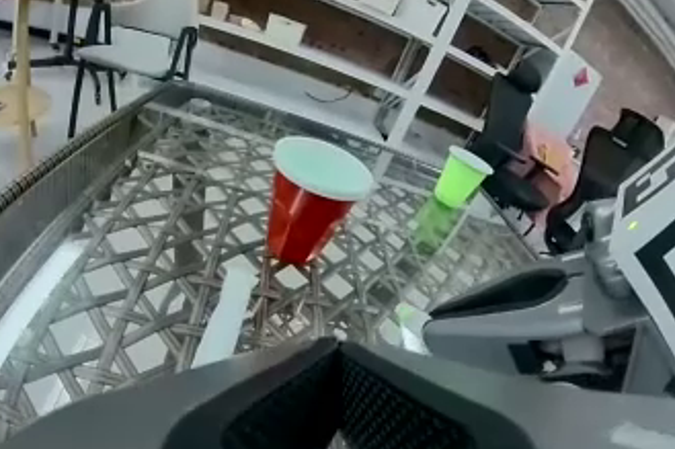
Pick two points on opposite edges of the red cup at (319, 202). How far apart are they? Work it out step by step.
Real size: about 5.8 cm
Edges: (271, 198), (353, 205)
Size in the image = sqrt((353 - 271)^2 + (205 - 198)^2) = 82 px
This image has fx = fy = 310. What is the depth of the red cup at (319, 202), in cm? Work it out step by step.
Depth = focal length * real size / size in the image = 310 * 5.8 / 82 = 21.9 cm
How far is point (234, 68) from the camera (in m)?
2.56
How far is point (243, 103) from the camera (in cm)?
50.3
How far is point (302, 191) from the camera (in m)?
0.20
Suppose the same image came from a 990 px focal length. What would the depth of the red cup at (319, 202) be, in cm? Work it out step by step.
Depth = focal length * real size / size in the image = 990 * 5.8 / 82 = 70.0 cm
